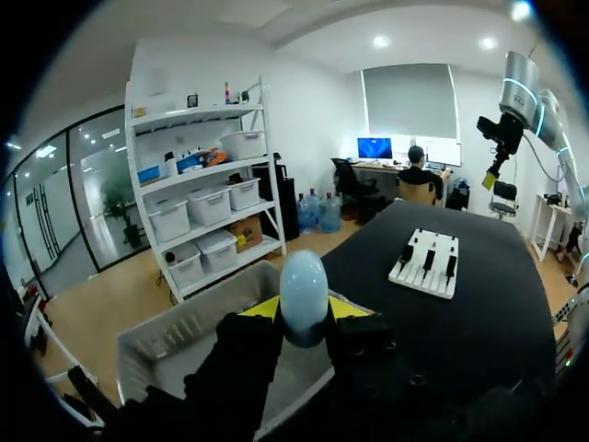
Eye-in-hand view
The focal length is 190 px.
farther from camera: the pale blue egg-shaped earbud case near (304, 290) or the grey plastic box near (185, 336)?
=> grey plastic box
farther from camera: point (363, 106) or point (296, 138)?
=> point (363, 106)
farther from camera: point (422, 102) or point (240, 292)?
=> point (422, 102)
